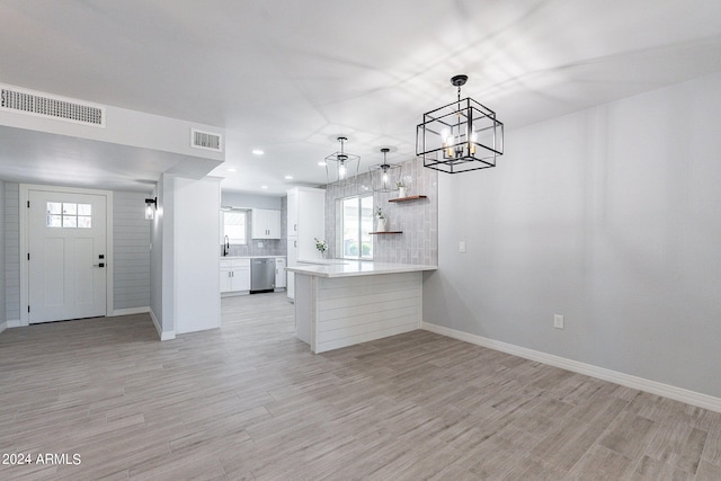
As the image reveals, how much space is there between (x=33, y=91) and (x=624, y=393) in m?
5.60

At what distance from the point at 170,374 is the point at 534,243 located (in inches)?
157

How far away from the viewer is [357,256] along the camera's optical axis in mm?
6469

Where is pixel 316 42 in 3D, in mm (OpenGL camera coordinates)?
(-293, 1307, -2150)

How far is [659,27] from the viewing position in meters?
1.99

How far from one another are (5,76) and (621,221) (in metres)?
5.24

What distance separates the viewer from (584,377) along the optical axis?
3.10 metres

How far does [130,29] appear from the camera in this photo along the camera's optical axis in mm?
2004

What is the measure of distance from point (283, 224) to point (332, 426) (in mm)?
7201

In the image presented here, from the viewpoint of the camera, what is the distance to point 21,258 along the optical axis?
199 inches

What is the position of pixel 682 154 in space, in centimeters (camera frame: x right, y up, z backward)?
(263, 70, -266)

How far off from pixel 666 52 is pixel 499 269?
236cm

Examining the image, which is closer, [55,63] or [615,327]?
[55,63]

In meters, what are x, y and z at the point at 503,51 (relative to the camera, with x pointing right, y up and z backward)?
(0.98, 1.31, -2.25)

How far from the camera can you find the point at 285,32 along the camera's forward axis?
2.04 meters

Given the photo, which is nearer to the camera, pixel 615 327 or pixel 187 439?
pixel 187 439

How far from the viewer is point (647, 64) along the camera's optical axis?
241cm

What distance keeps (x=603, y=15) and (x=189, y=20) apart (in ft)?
7.92

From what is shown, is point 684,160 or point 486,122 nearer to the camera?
point 684,160

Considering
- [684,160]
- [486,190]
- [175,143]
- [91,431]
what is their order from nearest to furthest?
1. [91,431]
2. [684,160]
3. [175,143]
4. [486,190]

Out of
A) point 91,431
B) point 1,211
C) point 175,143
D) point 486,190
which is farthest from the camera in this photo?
point 1,211

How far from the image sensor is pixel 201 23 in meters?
1.95

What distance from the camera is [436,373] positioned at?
3.18 m
